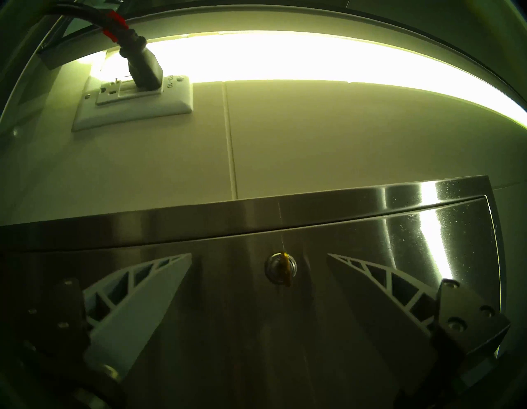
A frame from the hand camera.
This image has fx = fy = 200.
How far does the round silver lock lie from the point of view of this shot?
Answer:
About 5.5in.
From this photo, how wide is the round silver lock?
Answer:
About 0.9in.
